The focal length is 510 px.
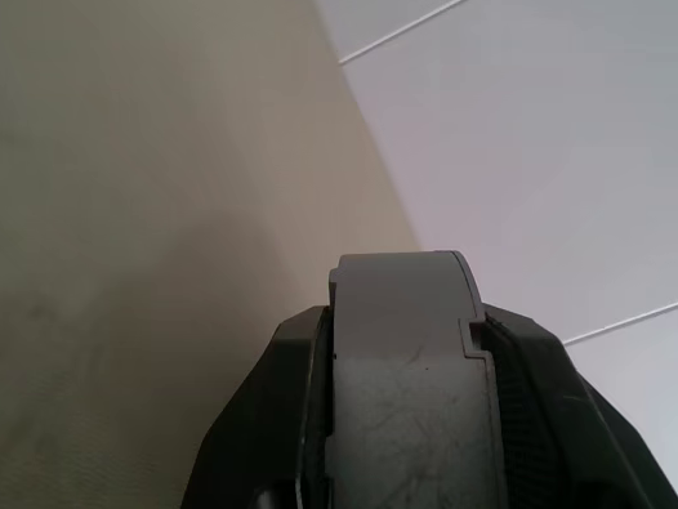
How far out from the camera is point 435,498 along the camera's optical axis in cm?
6.5

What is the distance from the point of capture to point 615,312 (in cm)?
53.4

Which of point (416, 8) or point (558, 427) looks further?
point (416, 8)

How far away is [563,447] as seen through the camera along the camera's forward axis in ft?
0.182

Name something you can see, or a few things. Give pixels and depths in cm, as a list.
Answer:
- lid (410, 396): 7.1 cm

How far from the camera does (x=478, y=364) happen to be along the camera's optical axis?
7.3 cm

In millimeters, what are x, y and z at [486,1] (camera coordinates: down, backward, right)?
(-258, -514, 150)

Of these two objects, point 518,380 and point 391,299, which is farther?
point 391,299

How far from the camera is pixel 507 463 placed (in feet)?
0.219

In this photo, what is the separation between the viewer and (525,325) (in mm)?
77

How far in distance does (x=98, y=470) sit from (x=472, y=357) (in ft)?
0.195

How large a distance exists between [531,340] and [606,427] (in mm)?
15

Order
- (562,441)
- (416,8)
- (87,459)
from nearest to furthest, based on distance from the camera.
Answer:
(562,441) → (87,459) → (416,8)

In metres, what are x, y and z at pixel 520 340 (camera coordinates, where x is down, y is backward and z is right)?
(0.012, -0.070, 0.026)

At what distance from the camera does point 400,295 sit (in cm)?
8.7

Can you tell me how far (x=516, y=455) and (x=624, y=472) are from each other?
0.042ft

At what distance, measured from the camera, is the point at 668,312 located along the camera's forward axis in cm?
52.2
